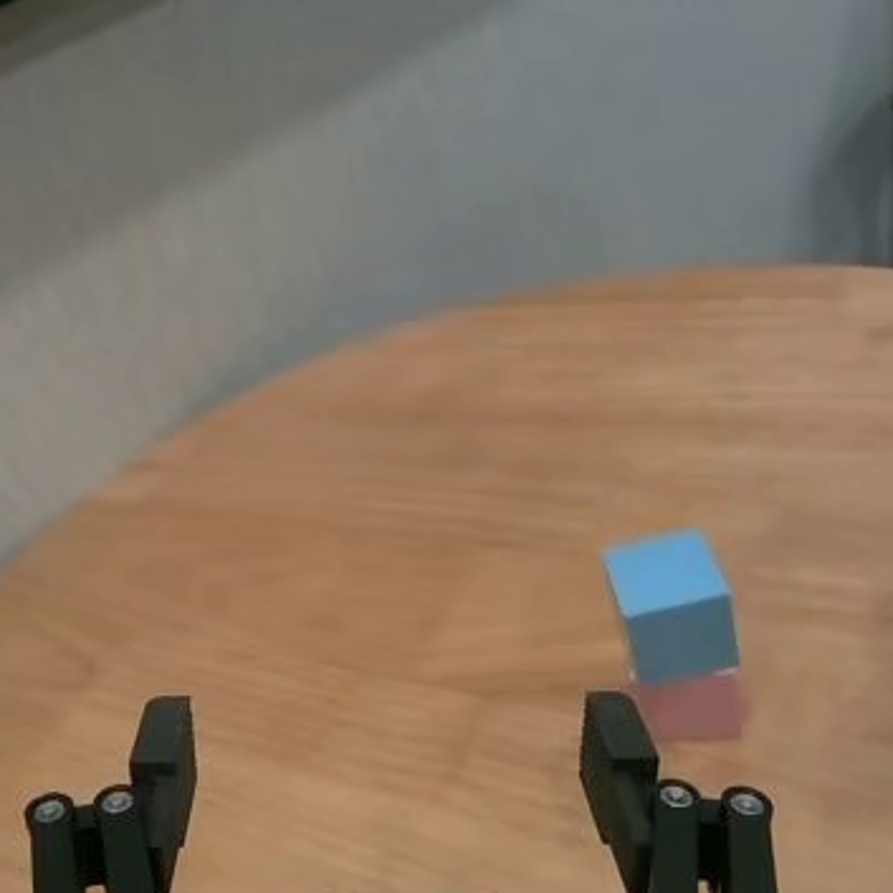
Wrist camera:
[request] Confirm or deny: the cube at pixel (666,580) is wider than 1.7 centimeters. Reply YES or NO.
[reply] YES.
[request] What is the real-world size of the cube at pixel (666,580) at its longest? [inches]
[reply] Probably 1.6 inches.
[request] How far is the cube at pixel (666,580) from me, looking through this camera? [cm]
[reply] It's roughly 28.5 centimeters from the lens.
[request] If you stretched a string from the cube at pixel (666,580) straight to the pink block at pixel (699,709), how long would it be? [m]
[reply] Estimated: 0.046 meters.
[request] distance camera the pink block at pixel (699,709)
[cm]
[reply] 30.0 centimeters.
